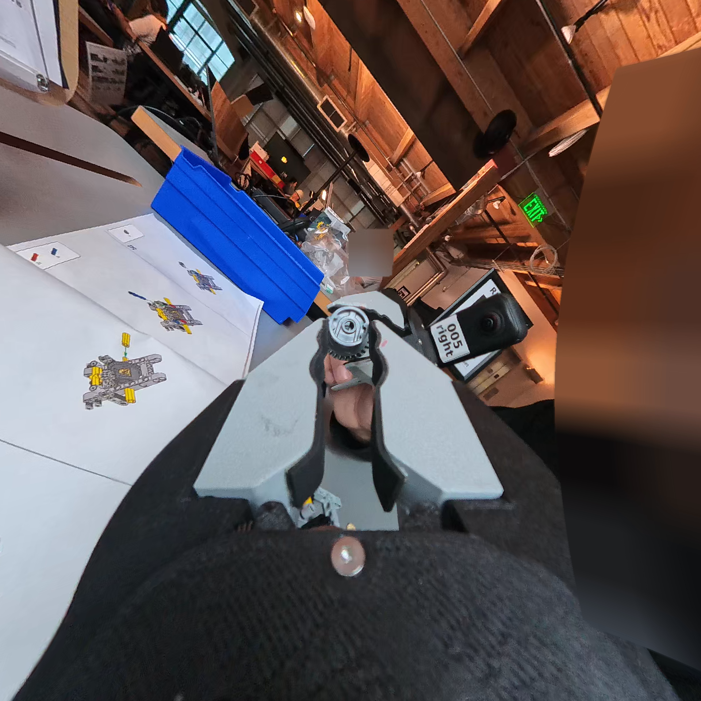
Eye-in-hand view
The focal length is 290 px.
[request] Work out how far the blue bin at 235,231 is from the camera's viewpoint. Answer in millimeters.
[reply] Its depth is about 463 mm.
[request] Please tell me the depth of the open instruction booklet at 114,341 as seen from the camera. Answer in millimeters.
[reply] It's about 203 mm away.
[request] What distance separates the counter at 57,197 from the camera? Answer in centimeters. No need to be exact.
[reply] Roughly 29 cm from the viewpoint.
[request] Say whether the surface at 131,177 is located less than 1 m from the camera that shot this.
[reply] yes
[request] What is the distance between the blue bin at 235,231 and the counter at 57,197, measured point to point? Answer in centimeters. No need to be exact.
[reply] Roughly 21 cm.
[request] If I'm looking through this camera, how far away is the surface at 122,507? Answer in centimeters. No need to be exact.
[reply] The surface at 122,507 sits about 6 cm away.
